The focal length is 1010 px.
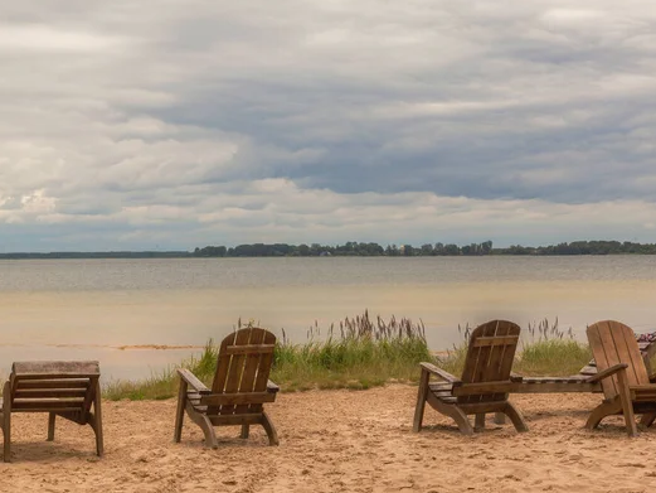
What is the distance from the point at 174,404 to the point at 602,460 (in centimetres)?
573

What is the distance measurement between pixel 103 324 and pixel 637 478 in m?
29.6

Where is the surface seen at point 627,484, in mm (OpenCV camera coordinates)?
(2028, 1611, 6826)

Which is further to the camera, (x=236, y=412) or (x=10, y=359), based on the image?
(x=10, y=359)

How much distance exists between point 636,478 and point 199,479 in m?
3.10

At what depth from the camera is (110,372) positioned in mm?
19017

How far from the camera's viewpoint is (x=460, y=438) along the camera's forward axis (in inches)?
348

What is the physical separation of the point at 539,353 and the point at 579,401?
203 inches

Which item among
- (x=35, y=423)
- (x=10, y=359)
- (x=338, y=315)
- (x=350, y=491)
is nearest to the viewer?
(x=350, y=491)

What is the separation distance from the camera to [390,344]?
52.6ft

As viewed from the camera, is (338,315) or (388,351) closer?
(388,351)

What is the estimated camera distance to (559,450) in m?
8.01

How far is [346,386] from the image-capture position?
43.0 feet

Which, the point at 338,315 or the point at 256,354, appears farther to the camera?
the point at 338,315

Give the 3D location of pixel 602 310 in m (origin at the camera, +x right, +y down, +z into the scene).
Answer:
(10.81, 2.53, 39.73)

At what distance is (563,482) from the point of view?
6.93 meters

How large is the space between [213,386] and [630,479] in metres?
3.47

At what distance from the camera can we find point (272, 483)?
23.7 feet

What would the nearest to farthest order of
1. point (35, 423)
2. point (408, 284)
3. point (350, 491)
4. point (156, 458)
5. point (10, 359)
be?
1. point (350, 491)
2. point (156, 458)
3. point (35, 423)
4. point (10, 359)
5. point (408, 284)

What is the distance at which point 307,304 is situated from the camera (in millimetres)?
45128

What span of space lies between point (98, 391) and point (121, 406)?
3.77 meters

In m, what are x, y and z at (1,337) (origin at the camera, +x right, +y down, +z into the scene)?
(-9.65, 2.68, 29.95)

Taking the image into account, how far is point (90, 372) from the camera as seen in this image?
8.09 metres
